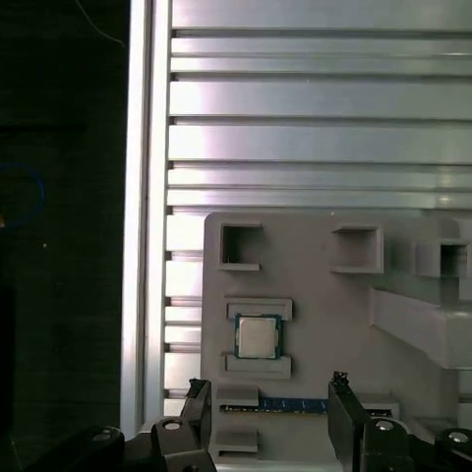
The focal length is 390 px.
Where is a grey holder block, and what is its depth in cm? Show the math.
Position in the image: (456, 339)
Opposite edges: (427, 355), (437, 306)
Size in the image = √((437 − 427)² + (355 − 306)²) = 50 px
Physical size ≈ 2.6 cm
Distance from the camera = focal length × physical size ÷ size in the image = 390 × 2.6 ÷ 50 = 20.3 cm
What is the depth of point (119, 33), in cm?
122.2
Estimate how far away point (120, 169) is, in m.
1.20
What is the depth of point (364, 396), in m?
0.32
